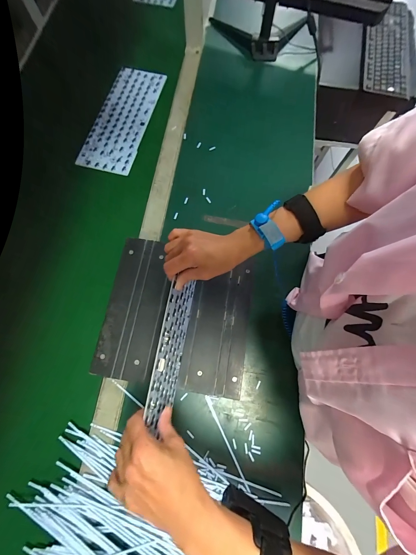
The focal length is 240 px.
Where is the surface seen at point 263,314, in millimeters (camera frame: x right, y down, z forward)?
(99, 68, 430)

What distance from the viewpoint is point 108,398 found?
390 millimetres

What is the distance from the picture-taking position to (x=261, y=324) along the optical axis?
1.400 feet

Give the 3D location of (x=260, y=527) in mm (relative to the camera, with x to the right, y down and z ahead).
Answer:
(47, 225, 214)

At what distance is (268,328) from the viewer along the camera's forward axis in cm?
42.7

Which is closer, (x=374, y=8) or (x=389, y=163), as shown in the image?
(x=389, y=163)

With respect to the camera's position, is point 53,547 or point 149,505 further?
point 53,547

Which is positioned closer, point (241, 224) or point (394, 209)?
point (394, 209)

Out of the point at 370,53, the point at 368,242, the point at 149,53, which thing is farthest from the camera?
the point at 149,53

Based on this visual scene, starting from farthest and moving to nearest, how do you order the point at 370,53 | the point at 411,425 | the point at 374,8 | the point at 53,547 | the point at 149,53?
the point at 149,53
the point at 370,53
the point at 374,8
the point at 53,547
the point at 411,425

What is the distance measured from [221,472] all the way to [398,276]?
378 millimetres

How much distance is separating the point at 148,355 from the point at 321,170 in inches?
53.63

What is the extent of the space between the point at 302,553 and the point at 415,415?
0.575ft

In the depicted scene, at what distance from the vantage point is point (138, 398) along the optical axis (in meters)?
0.389

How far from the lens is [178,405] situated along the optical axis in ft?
1.277

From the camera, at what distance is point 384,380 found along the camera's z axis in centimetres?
16.7

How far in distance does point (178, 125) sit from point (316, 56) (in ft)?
1.370

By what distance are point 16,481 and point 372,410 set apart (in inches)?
19.61

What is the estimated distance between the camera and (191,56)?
0.620 m

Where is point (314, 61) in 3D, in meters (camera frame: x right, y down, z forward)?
(0.285, -0.578, 0.635)

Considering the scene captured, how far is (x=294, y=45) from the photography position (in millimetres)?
633

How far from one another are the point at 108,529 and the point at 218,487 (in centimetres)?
16.6

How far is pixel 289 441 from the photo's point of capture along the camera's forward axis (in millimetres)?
380
